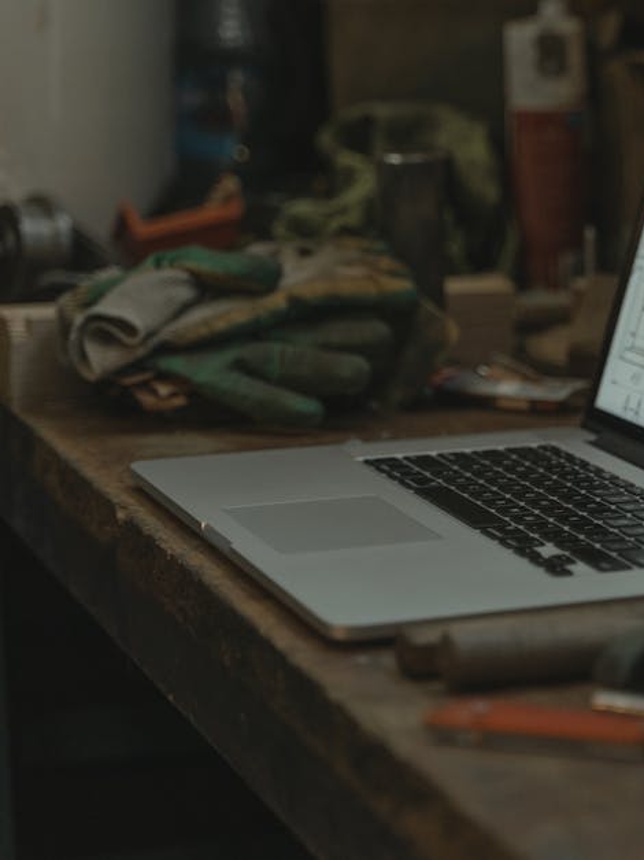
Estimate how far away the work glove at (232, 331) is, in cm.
185.5
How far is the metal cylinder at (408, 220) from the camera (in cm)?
201.8
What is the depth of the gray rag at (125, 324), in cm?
184.9
